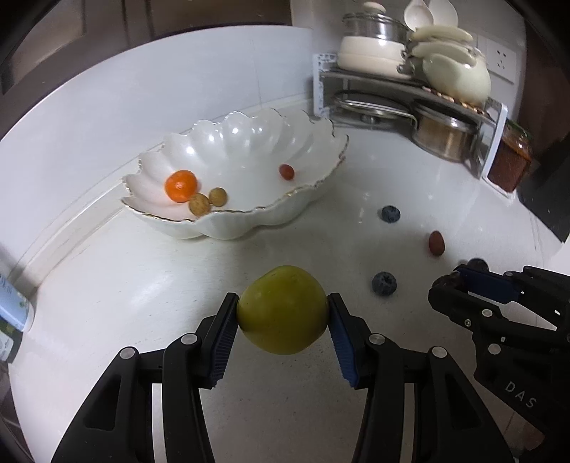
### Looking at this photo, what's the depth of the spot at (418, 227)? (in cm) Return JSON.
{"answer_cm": 22.3}

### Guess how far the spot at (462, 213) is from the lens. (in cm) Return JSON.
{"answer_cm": 23.6}

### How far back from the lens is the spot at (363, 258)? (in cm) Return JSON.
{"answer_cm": 20.2}

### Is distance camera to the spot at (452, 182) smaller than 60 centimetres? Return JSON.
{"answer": true}

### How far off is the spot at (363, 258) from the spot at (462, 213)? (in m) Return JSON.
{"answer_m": 0.193}

